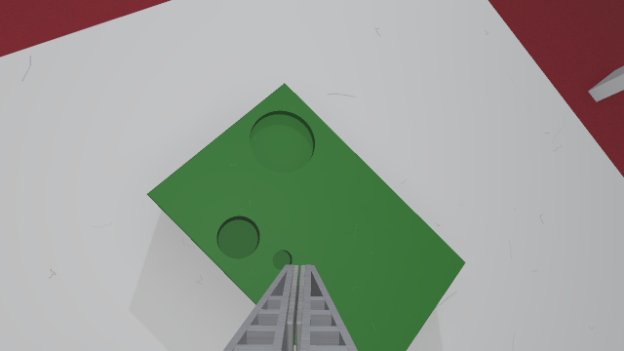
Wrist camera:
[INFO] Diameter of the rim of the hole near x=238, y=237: 2.0 centimetres
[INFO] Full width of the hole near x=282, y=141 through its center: 3.6 centimetres
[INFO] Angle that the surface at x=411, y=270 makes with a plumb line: 90 degrees
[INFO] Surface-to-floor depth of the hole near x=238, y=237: 1.4 centimetres
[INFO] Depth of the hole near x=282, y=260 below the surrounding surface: 0.6 centimetres
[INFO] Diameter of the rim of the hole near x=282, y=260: 1.0 centimetres
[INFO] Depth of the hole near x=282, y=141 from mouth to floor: 0.5 centimetres
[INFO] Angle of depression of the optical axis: 70 degrees
